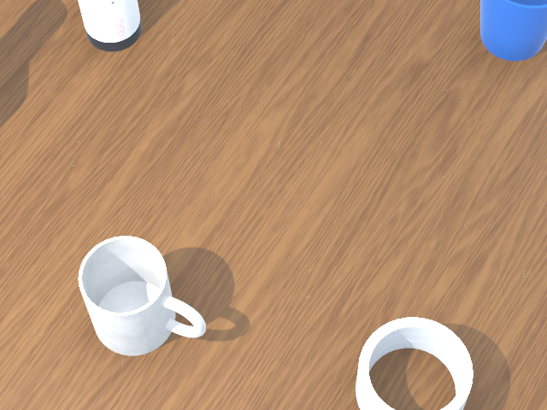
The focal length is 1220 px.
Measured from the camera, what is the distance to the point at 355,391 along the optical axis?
1.03 metres

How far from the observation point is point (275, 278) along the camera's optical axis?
3.552 feet

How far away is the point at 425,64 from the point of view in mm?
1189

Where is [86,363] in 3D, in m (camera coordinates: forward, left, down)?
(1.047, 0.160, 0.136)

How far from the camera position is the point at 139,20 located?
3.929ft

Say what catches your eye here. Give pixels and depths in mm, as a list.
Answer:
- mug (128, 288): 1076 mm

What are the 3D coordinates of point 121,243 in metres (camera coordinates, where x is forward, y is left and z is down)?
(1.011, 0.126, 0.031)

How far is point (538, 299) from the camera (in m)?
1.07

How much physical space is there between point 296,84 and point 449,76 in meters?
0.15

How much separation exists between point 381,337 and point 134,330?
20.3cm

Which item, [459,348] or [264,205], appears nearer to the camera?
[459,348]

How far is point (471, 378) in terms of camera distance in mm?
986

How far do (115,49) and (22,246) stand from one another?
225mm

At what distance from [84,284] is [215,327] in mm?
128

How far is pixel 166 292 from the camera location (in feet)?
3.27

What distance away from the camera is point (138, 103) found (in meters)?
1.17

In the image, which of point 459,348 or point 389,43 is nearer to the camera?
point 459,348

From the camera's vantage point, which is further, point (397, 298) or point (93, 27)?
point (93, 27)
